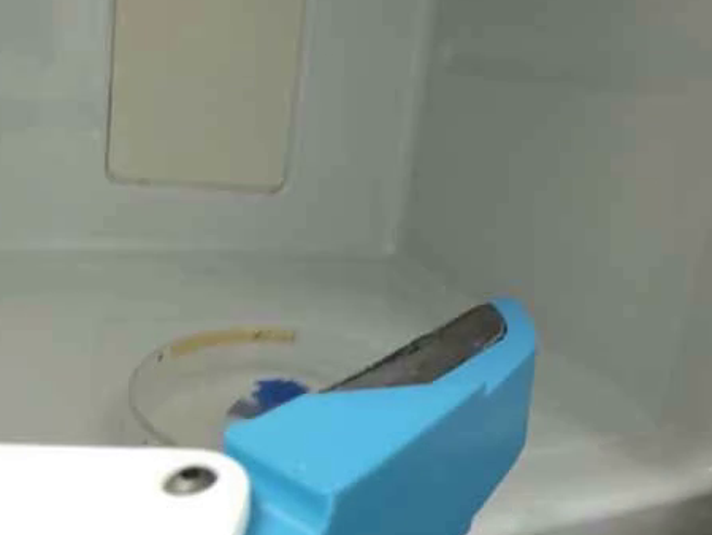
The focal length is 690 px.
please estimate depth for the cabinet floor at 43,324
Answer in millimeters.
Maybe 293 mm.
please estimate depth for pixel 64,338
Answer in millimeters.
Maybe 283 mm.
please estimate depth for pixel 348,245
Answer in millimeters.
Maybe 429 mm.
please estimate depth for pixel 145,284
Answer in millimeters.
Maybe 341 mm.
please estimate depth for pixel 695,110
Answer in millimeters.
Maybe 239 mm.
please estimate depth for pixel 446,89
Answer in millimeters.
Maybe 397 mm.
